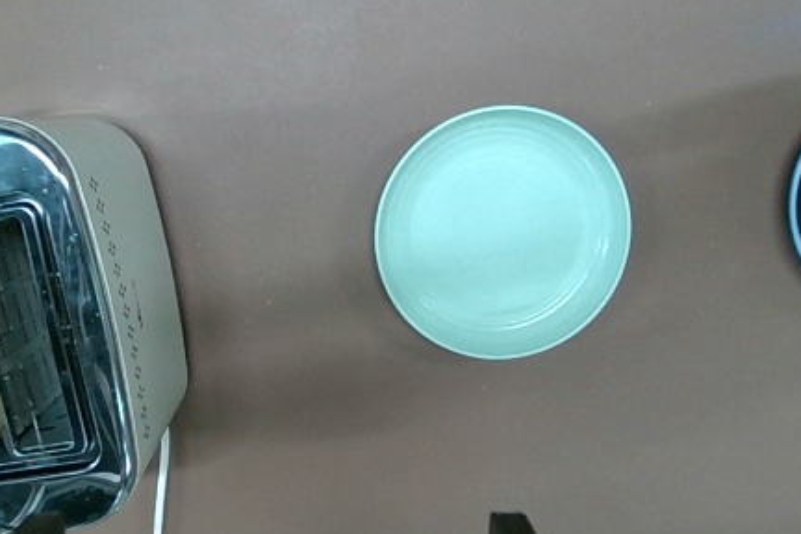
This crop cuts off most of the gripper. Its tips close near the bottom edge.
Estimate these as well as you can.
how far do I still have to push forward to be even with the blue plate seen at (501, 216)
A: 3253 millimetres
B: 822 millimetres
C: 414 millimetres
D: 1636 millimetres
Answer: C
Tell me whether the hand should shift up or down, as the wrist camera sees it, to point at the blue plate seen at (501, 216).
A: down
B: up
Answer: B
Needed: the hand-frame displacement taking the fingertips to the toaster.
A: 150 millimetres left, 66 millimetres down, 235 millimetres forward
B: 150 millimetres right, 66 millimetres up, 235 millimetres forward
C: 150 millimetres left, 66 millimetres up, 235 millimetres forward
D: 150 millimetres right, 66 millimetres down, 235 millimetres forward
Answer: C
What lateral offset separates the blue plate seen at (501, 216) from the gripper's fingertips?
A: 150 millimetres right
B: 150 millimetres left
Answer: A
